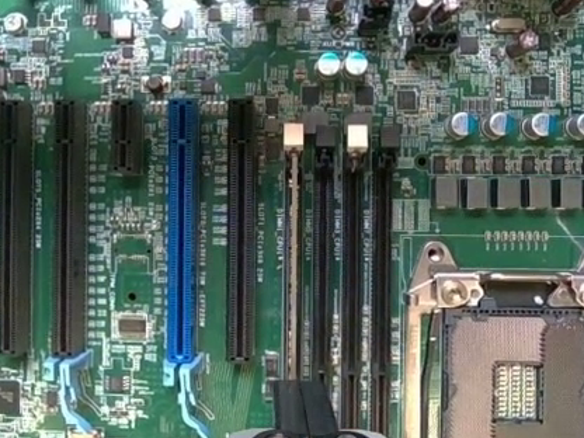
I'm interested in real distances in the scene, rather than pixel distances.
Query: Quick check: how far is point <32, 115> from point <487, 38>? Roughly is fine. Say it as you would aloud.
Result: one hundred sixty-six millimetres
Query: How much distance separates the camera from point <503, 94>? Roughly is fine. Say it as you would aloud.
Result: one hundred ninety-six millimetres
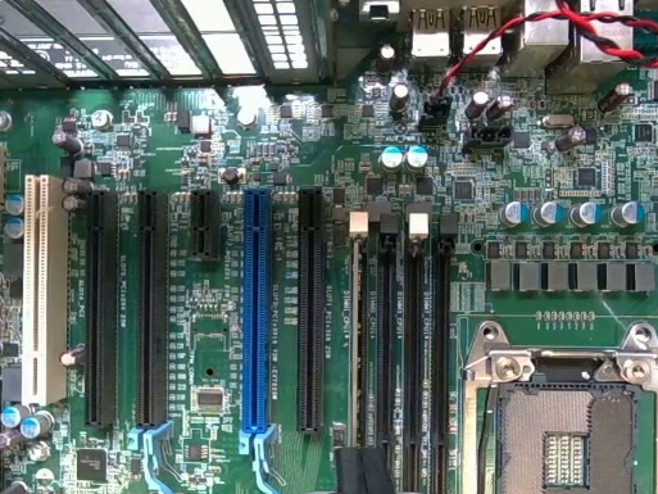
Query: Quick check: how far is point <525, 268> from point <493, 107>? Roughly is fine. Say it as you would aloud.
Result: sixty-one millimetres
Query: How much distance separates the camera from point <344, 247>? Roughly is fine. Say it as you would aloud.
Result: one hundred ninety-six millimetres
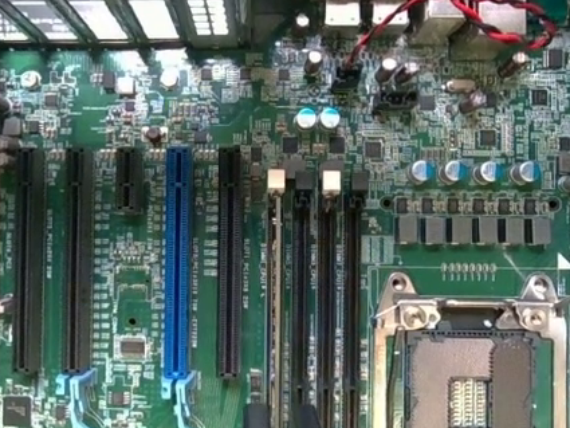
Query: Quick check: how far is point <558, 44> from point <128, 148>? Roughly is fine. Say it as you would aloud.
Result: one hundred eighty millimetres
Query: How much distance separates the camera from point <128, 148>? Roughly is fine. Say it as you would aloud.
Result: two hundred eight millimetres
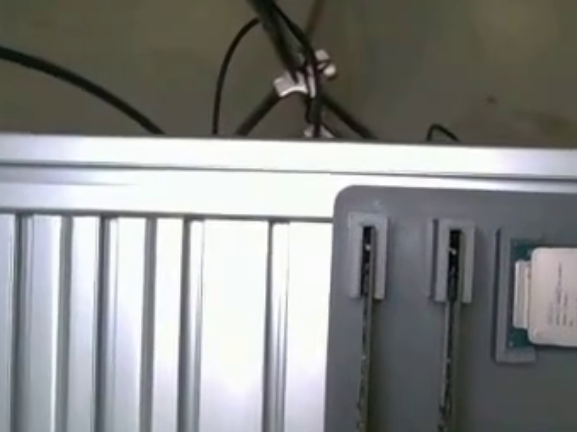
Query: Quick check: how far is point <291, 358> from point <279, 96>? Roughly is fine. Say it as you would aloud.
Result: five hundred forty-three millimetres
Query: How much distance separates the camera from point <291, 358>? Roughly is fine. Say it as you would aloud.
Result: three hundred eight millimetres
